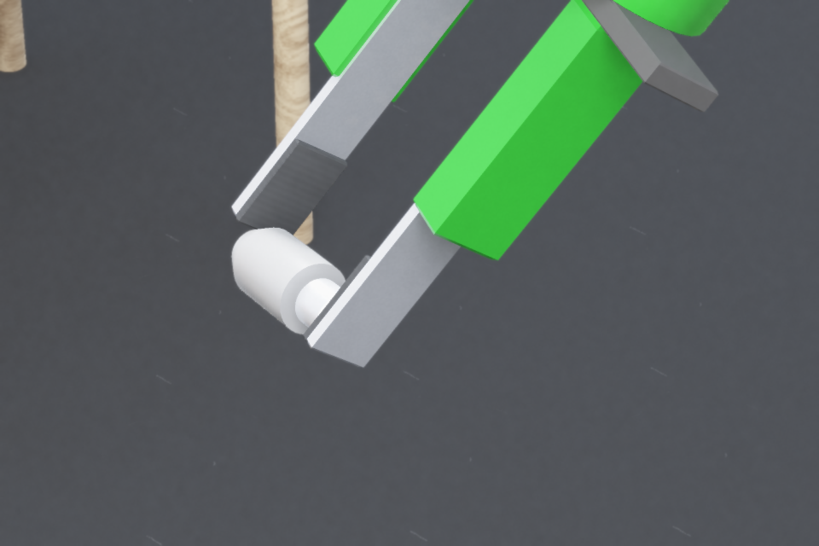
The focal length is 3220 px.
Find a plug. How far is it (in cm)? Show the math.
Location: (284, 276)
Endpoints: (258, 303), (304, 244)
Apparent size = √((304 - 258)² + (303 - 244)²) = 75 px
Real size ≈ 1.8 cm
Depth = focal length · real size / apparent size = 3220 · 1.8 / 75 = 77.3 cm
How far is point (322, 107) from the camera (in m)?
0.789
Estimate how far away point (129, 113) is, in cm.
282.6
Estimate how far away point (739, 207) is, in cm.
270.7
